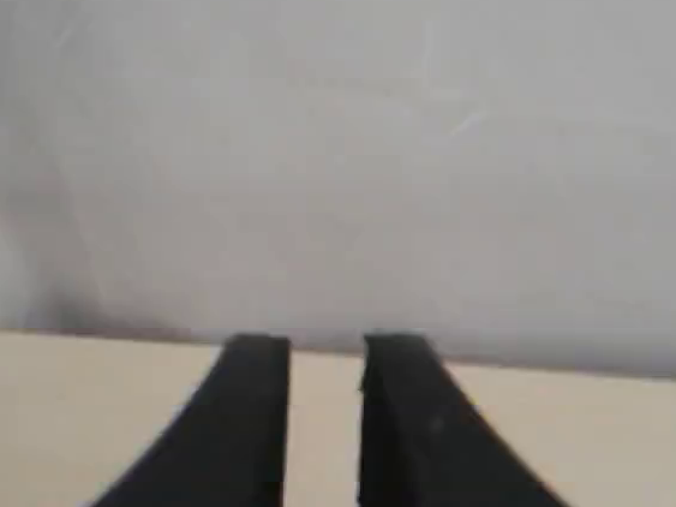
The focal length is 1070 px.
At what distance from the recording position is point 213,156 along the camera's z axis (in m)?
0.706

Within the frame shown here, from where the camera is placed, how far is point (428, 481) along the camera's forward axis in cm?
8.6

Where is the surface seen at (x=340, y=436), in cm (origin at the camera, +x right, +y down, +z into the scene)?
(0.1, 11.6, 69.6)

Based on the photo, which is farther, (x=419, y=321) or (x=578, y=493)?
(x=419, y=321)

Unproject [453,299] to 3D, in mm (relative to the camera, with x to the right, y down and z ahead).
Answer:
(77, 31, 726)

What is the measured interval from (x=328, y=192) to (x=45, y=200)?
21.0 cm

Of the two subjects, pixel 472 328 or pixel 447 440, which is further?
pixel 472 328

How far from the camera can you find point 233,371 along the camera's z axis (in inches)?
4.13

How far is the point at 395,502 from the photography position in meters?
0.092

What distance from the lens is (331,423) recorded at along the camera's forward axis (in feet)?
2.328

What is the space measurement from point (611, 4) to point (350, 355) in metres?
0.313

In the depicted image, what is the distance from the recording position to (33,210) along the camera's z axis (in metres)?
0.767

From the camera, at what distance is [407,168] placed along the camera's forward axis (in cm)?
67.7

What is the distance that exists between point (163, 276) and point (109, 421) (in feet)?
0.354

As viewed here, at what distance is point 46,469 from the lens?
0.697 metres

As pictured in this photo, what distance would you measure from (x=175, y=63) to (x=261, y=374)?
1.939ft

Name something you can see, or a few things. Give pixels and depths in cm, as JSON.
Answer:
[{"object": "white curtain", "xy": [378, 72], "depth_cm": 64.4}]
